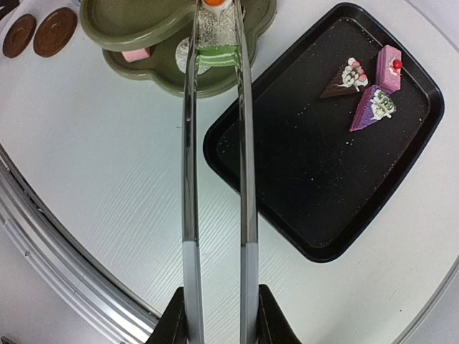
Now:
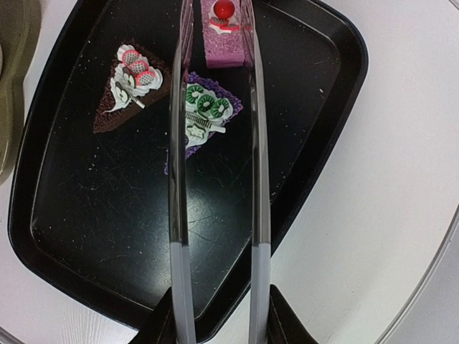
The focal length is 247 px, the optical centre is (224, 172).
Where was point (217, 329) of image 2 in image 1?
[346, 247]
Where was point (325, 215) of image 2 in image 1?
[412, 188]
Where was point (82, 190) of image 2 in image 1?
[287, 125]
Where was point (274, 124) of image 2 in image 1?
[398, 128]
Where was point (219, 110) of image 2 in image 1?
[389, 107]
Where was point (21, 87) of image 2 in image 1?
[255, 44]
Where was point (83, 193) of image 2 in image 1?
[287, 127]
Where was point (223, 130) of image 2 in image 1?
[389, 116]
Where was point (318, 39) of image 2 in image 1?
[422, 94]
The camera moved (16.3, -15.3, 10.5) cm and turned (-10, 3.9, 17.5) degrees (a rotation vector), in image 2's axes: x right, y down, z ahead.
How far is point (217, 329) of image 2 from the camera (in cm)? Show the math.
Match in image 1: (346, 247)
Lens distortion: too large to triangulate
Depth by eye ≈ 20.5 cm
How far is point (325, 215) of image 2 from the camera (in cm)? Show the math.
Match in image 1: (412, 188)
Lens distortion: too large to triangulate
Depth by eye ≈ 21.0 cm
